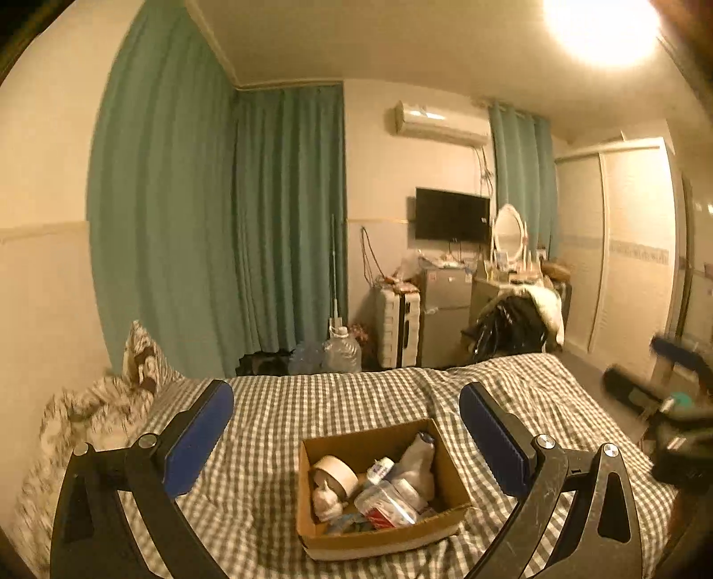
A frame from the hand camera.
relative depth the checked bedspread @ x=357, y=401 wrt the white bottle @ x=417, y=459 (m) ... 0.24
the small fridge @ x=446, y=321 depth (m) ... 1.99
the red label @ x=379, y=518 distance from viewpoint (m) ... 0.29
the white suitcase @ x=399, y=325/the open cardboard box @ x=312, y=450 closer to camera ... open cardboard box
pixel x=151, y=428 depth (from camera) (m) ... 0.43
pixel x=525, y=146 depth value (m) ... 2.02
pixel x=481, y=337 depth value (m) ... 1.39
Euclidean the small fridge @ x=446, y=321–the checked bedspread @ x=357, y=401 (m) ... 1.57
